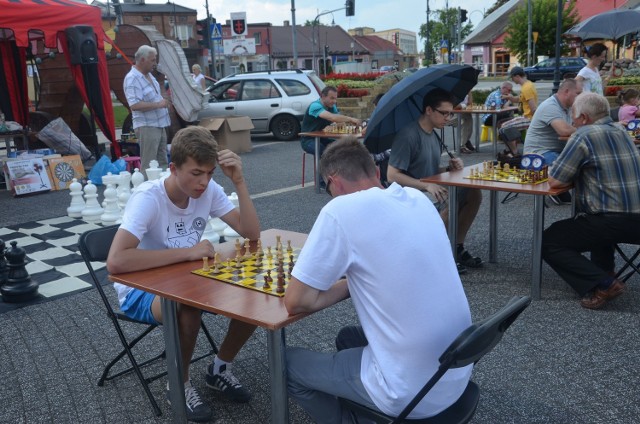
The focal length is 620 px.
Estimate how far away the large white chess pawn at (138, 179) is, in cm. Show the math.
Edge pixels: (136, 168), (135, 188)
Physical size ≈ 23.4 cm
Size in pixels = √((136 - 135)² + (188 - 168)²) = 20 px
Distance from the camera = focal length × physical size / size in pixels = 620 × 23.4 / 20 = 725.4 cm
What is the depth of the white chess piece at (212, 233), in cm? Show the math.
Edge pixels: (211, 218), (203, 239)
Physical size ≈ 21.1 cm
Size in pixels = √((211 - 203)² + (239 - 218)²) = 22 px
Distance from the camera = focal length × physical size / size in pixels = 620 × 21.1 / 22 = 594.6 cm
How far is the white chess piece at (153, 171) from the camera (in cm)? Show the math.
Edge pixels: (154, 159), (154, 180)
Physical size ≈ 22.5 cm
Size in pixels = 180 - 159 = 21 px
Distance from the camera = focal length × physical size / size in pixels = 620 × 22.5 / 21 = 664.3 cm
